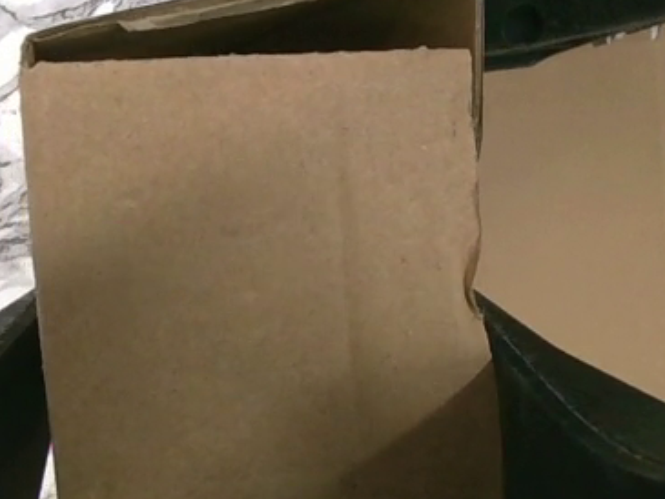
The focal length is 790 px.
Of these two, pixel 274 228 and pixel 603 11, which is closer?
pixel 274 228

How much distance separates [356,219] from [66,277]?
4.1cm

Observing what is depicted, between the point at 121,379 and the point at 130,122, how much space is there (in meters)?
0.036

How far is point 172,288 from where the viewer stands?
11.0 cm

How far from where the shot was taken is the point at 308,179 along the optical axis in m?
0.109

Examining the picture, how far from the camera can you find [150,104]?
0.347ft

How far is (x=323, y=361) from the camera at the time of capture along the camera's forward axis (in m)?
0.114

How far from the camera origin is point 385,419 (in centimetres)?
11.7

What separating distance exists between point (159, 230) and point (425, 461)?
0.168 ft

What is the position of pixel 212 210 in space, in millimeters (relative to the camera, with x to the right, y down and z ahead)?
(-17, -6, 109)

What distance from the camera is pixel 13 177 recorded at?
27.4 cm

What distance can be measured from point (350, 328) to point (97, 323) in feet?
0.117

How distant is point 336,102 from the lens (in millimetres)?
108

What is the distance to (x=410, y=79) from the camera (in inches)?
4.27

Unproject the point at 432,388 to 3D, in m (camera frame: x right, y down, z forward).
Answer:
(0.014, 0.020, 0.117)

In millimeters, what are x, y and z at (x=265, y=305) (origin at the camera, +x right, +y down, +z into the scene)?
(-10, 8, 112)

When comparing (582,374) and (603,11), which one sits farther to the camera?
(603,11)

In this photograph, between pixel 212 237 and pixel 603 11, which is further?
pixel 603 11

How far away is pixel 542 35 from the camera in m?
0.149

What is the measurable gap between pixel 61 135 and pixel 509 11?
0.294 ft

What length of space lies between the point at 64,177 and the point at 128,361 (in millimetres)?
27
